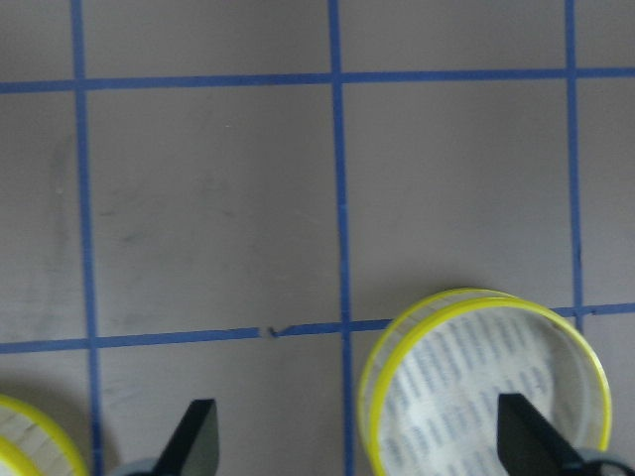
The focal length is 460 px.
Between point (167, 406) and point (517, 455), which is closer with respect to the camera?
point (517, 455)

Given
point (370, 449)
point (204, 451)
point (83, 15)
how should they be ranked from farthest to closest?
point (83, 15) → point (370, 449) → point (204, 451)

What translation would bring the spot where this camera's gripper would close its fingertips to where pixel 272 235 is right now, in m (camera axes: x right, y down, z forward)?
(-0.060, -0.059, 0.281)

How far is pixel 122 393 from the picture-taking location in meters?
0.433

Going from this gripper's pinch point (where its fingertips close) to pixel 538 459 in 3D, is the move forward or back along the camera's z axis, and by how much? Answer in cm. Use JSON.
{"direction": "back", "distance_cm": 4.1}

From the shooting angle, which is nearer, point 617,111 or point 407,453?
point 407,453

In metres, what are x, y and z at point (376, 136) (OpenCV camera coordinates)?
(0.052, -0.096, 0.446)

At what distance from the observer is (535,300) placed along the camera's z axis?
0.463 meters

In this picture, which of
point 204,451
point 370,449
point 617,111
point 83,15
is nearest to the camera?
point 204,451

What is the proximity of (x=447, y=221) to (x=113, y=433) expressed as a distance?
38.1 cm

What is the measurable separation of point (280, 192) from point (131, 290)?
167mm

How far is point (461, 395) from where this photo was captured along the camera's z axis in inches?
17.29

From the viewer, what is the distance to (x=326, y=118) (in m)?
0.442

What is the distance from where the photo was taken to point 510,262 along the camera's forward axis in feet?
1.510

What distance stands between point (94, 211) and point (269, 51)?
8.77 inches

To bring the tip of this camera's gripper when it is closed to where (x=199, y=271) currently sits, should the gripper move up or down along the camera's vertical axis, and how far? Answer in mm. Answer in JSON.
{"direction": "up", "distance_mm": 25}

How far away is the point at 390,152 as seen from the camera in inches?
17.62

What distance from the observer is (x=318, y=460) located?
0.452m

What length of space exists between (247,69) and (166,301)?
0.233m

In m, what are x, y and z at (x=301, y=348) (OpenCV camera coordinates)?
(-0.022, 0.111, 0.447)

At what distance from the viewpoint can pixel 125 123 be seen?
426 mm

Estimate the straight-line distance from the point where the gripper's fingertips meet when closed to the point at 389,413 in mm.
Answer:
294

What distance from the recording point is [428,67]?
1.470 ft

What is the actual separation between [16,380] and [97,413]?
3.17 inches

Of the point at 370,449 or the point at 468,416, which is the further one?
the point at 468,416

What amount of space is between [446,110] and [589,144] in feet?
0.499

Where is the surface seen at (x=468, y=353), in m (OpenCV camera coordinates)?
(0.138, 0.113, 0.435)
